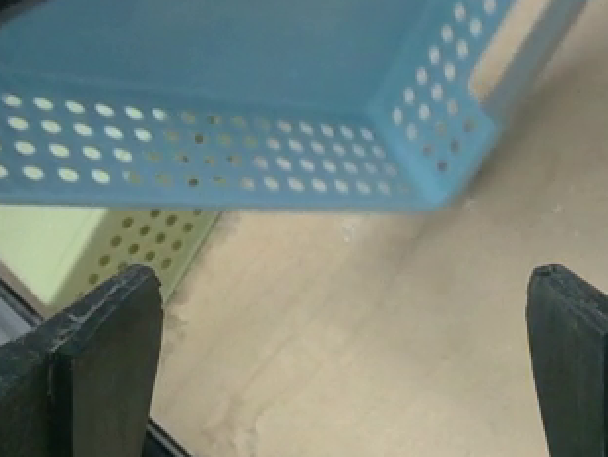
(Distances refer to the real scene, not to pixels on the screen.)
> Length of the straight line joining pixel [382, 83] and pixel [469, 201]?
8.8 centimeters
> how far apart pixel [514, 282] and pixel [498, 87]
10.8 centimeters
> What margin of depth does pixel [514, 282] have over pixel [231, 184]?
8.2 centimeters
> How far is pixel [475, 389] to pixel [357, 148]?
14.6 centimeters
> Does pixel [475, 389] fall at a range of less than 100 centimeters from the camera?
Yes
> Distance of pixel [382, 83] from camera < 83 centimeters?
Yes
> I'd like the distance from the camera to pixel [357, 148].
47.0 centimeters
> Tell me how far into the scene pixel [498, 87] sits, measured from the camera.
44.9 centimeters
